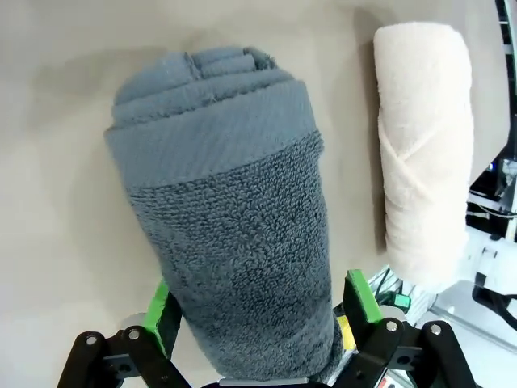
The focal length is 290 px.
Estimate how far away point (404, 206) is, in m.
0.209
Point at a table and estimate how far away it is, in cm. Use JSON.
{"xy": [49, 161], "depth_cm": 11.5}
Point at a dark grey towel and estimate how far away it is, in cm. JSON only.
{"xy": [233, 226], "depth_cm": 9.5}
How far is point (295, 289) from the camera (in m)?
0.108
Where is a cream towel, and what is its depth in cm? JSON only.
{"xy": [423, 145], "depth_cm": 18.0}
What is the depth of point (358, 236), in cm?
24.1
